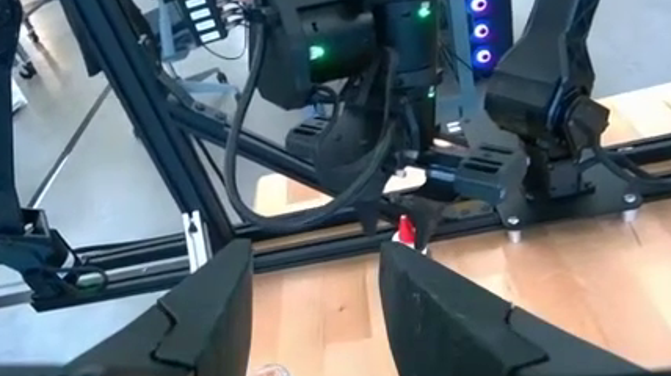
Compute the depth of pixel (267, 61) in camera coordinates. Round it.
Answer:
~33 centimeters
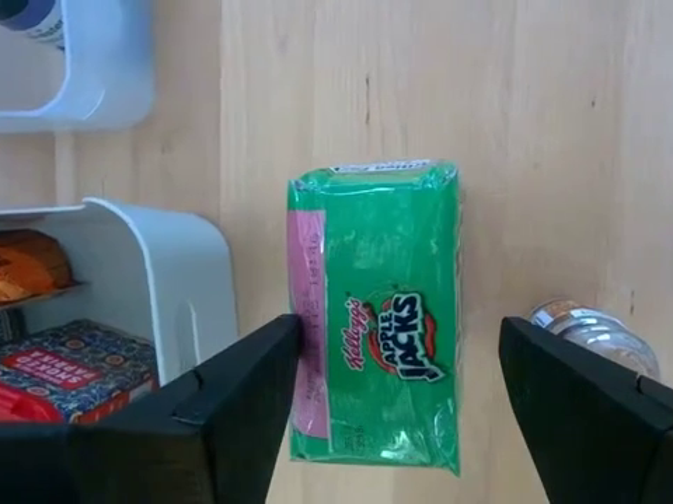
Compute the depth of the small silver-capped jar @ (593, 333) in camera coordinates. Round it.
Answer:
~16 centimeters
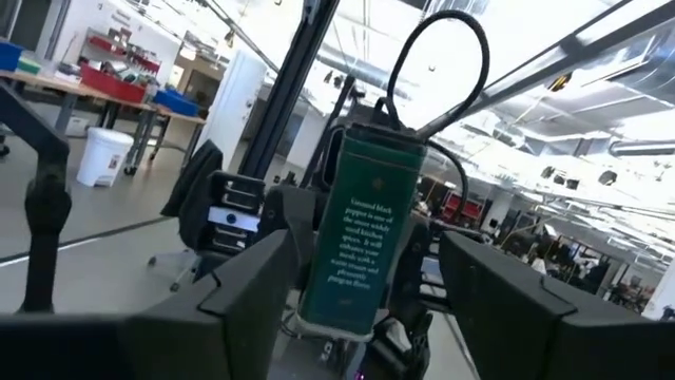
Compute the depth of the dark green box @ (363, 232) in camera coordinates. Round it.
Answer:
~13 centimeters
